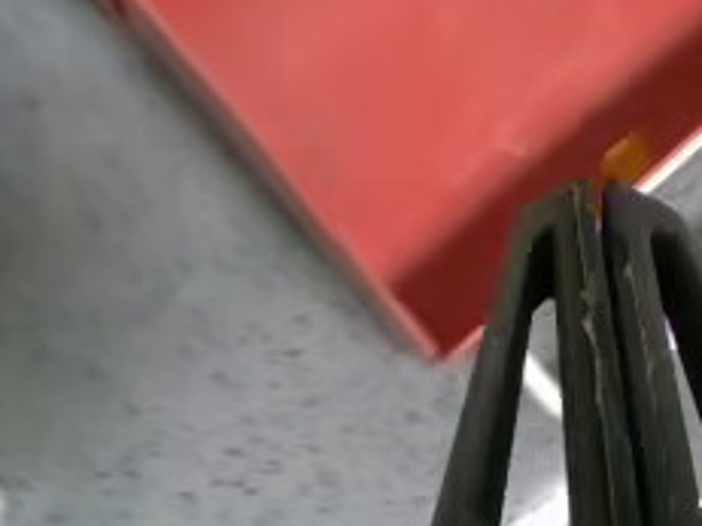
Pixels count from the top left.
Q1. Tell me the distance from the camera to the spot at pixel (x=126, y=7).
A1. Around 32.4 centimeters.

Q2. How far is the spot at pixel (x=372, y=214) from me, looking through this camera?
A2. Somewhere near 35.5 centimeters.

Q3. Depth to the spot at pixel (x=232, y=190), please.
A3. The camera is 35.4 centimeters from the spot at pixel (x=232, y=190).

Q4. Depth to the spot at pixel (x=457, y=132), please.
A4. 36.1 centimeters from the camera.

